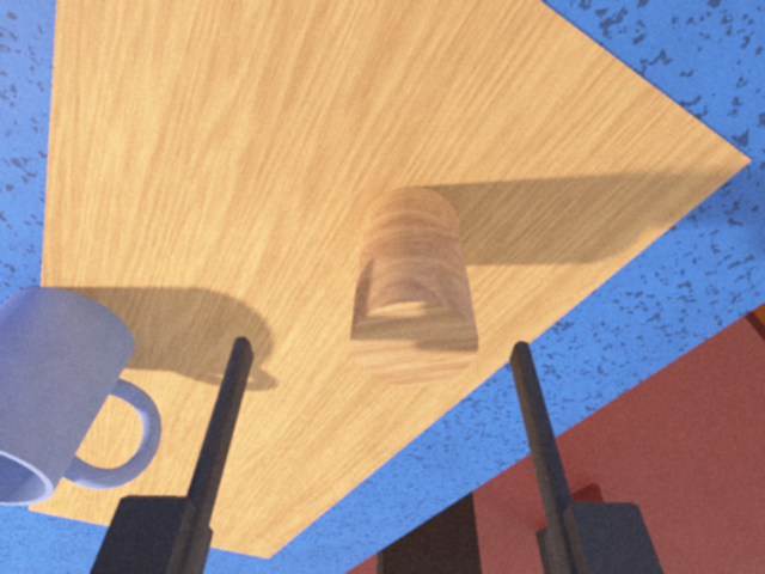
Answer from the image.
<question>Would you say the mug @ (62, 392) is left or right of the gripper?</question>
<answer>Hmm, left.</answer>
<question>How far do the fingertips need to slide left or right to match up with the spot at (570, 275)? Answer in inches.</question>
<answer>Maybe 3.5 inches right.</answer>
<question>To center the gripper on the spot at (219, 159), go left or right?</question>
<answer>Left, I think.</answer>
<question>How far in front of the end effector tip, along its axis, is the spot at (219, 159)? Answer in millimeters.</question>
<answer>I'd say 77 millimeters.</answer>
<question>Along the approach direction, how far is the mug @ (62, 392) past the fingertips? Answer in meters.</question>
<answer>About 0.024 meters.</answer>
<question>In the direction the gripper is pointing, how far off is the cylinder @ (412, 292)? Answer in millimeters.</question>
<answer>Roughly 10 millimeters.</answer>
